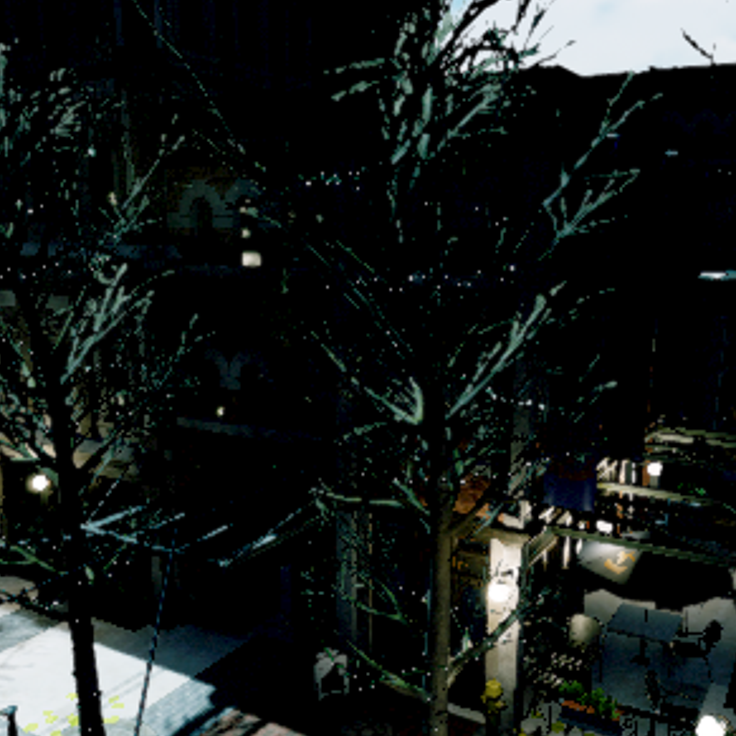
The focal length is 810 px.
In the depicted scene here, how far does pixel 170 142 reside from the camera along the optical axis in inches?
567

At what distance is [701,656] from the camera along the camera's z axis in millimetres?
13966

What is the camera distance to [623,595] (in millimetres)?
13190

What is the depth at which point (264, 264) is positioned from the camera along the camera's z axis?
45.3 ft

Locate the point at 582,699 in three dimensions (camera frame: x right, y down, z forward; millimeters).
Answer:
(3193, 4942, 11531)

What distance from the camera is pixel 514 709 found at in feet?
40.6

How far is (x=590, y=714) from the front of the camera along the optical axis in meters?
11.3

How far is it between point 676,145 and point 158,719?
638 inches

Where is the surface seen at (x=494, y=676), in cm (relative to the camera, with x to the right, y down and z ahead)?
(205, 501, 1259)

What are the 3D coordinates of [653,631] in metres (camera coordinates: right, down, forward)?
(5.15, 4.77, 14.07)

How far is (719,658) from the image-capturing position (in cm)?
1464

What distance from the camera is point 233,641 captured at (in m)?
15.4

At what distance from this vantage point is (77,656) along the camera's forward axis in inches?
456
